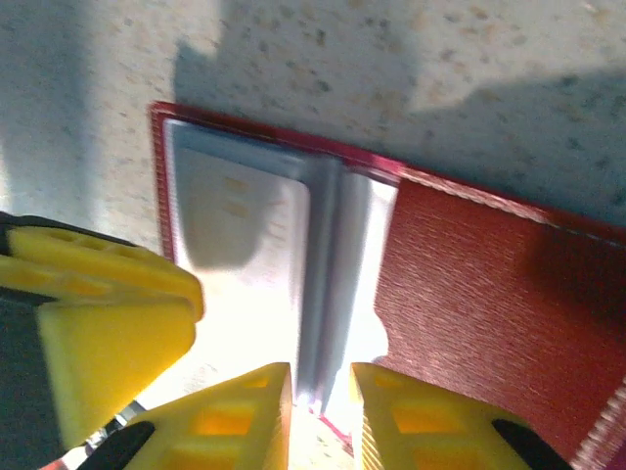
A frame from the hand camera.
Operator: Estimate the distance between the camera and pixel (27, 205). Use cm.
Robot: From the look of it, pixel (27, 205) is 28.4cm from the camera.
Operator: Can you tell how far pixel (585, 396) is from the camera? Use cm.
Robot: In camera coordinates, pixel (585, 396) has a depth of 7.9cm.
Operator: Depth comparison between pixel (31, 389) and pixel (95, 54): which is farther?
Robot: In terms of distance to the camera, between pixel (31, 389) and pixel (95, 54) the larger belongs to pixel (95, 54).
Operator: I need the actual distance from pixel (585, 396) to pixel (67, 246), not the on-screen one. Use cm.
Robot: In the real scene, pixel (585, 396) and pixel (67, 246) are separated by 14.4cm, point to point.
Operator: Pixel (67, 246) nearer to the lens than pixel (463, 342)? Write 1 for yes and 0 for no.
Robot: 0
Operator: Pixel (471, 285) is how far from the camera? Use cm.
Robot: The camera sees pixel (471, 285) at a depth of 8.8cm.
